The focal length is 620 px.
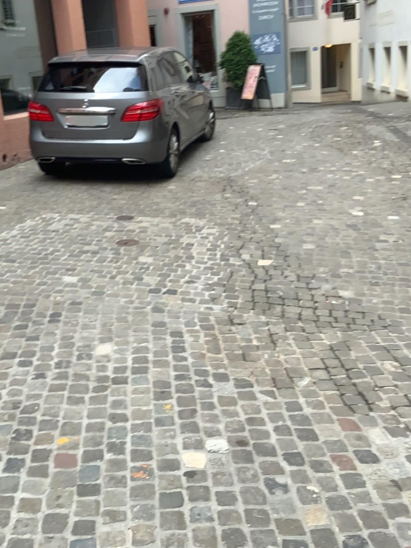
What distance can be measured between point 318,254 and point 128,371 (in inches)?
87.1

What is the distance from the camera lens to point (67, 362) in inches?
129

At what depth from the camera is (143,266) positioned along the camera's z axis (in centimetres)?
467

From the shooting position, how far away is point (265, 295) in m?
4.21

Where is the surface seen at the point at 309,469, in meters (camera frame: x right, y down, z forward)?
(0.41, 0.77, 2.54)

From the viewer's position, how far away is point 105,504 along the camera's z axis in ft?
7.55

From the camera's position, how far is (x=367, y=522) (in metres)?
2.29

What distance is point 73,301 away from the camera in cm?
405

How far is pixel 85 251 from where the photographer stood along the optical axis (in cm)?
495

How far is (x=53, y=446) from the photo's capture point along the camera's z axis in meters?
2.61

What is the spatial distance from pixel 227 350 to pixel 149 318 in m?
0.61

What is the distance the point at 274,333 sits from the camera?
370cm

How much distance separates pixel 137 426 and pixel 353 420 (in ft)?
3.16

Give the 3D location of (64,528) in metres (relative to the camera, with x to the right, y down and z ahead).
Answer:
(-0.48, 0.87, 2.19)

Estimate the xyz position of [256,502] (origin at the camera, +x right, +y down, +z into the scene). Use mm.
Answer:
(187, 833, 2353)

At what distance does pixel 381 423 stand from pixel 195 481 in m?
0.94
